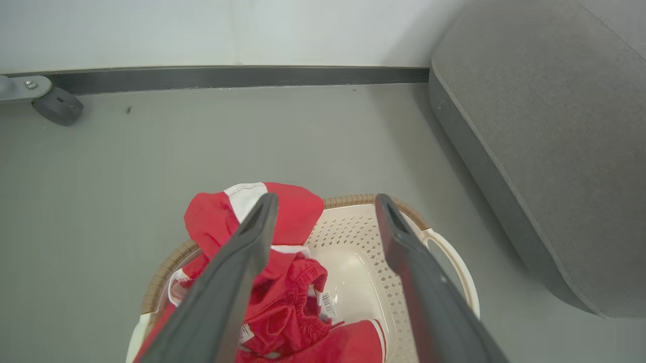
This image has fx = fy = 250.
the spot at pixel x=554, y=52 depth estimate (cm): 32
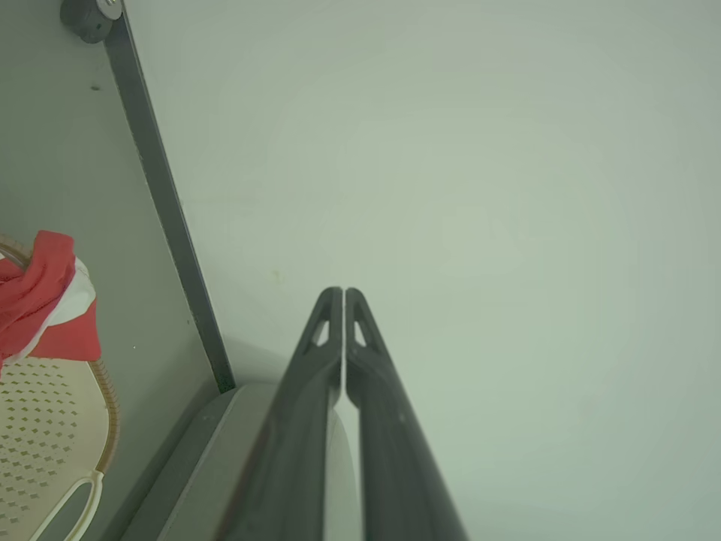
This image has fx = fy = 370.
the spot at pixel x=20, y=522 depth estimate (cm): 31
